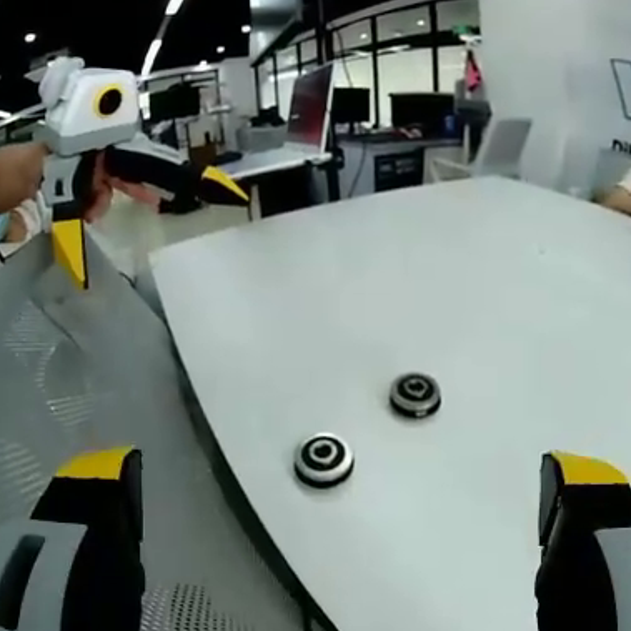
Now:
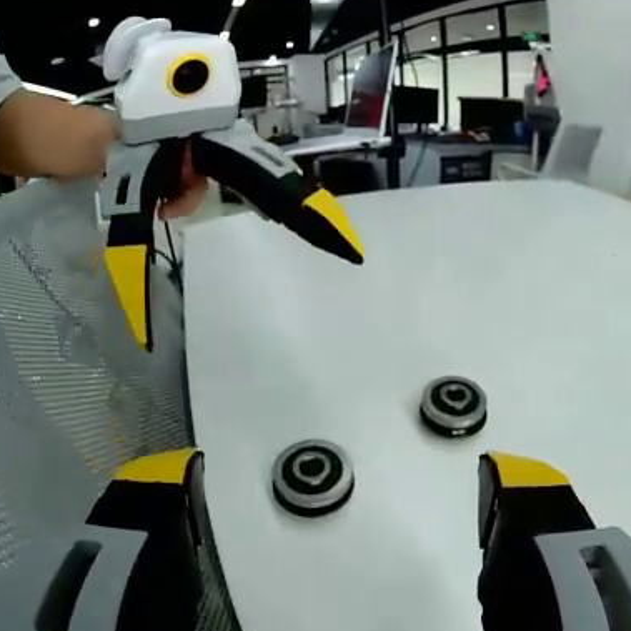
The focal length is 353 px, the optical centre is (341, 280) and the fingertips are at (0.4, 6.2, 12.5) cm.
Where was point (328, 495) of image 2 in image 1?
[336, 470]
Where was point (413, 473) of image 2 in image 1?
[394, 448]
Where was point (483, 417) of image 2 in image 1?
[438, 400]
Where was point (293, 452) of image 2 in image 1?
[308, 440]
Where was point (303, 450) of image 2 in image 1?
[316, 439]
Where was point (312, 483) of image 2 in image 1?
[324, 463]
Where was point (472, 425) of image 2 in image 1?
[430, 407]
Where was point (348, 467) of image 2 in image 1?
[348, 448]
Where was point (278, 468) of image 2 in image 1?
[298, 453]
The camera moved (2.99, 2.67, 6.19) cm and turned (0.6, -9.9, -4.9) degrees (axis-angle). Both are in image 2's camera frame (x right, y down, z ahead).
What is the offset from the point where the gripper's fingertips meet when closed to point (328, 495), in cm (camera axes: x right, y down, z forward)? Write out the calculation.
Same point in image 1: (336, 470)
Lens distortion: large, but it mostly cancels out here
Corrected for the turn = (336, 470) rotated by (-0.6, 9.9, 4.9) degrees = (381, 478)
Parallax in x = 381 - 328 = 53 px
Pixels from centre = 381 - 341 = 40 px
Depth = (focal length · move right - pixels from centre · move ahead) / parallax = (353 · 2.99 - 40 · 6.19) / 53 = (1055.47 - 247.6) / 53 = 807.87 / 53 = 15.2 cm
Right of the camera ≈ -0.7 cm
Down from the camera ≈ 10.6 cm
Offset = (right, down, depth) - fingertips = (-0.7, 10.6, 15.2) - (0.4, 6.2, 12.5) = (-1.1, 4.4, 2.7) cm
Between the fingers? no
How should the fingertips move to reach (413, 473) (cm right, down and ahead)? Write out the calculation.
Same point in image 1: (394, 448)
Lens distortion: too large to triangulate
Estimated depth ≈ 17.5 cm
Right of the camera ≈ 4.1 cm
Down from the camera ≈ 10.9 cm
Offset = (right, down, depth) - fingertips = (4.1, 10.9, 17.5) - (0.4, 6.2, 12.5) = (3.7, 4.7, 5.0) cm
Between the fingers? no
